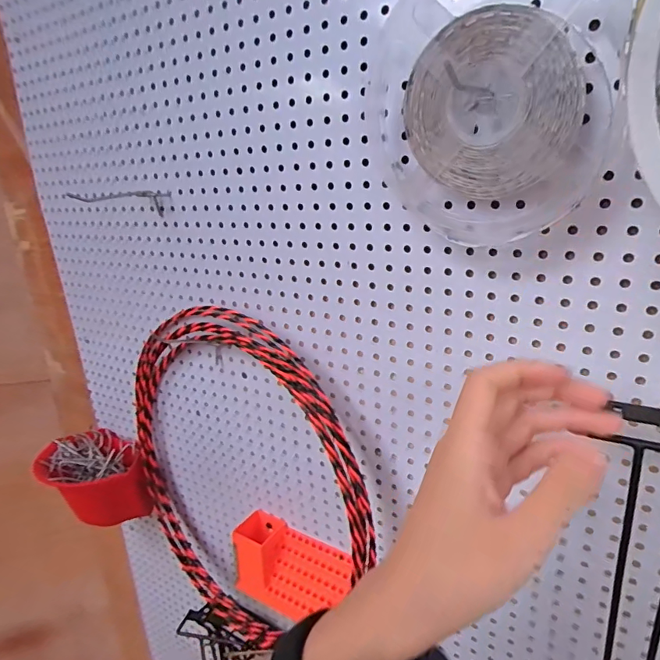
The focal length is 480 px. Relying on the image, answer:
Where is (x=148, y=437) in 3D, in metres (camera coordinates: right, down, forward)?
(-0.236, 0.139, 0.620)

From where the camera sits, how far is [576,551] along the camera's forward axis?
14.53 inches

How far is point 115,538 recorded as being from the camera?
95.9cm

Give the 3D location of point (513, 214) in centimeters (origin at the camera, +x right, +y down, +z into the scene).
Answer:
(12.1, -7.6, 31.5)

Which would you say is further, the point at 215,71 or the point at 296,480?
the point at 296,480

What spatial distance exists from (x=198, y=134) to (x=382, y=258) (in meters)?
0.211

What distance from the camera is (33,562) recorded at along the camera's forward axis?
2.938ft

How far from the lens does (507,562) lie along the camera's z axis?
0.188 metres

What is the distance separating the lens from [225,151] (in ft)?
1.403

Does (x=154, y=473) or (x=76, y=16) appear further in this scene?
(x=154, y=473)

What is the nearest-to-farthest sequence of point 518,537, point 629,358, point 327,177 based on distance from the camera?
point 518,537 → point 629,358 → point 327,177

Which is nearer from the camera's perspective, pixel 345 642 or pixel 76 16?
pixel 345 642

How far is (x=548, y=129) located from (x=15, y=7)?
616mm

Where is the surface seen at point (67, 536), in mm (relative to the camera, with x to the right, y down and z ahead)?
(-500, 393, 909)

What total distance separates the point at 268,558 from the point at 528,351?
37.0cm

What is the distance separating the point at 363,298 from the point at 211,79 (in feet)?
0.760

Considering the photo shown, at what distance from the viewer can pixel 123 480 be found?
0.608 meters

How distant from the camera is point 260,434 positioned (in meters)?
0.525

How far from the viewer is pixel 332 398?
456 mm

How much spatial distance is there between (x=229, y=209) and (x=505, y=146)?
260mm

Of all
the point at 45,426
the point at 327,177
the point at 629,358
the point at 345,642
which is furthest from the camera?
the point at 45,426

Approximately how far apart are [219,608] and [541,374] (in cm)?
54.9

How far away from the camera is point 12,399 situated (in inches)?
29.62
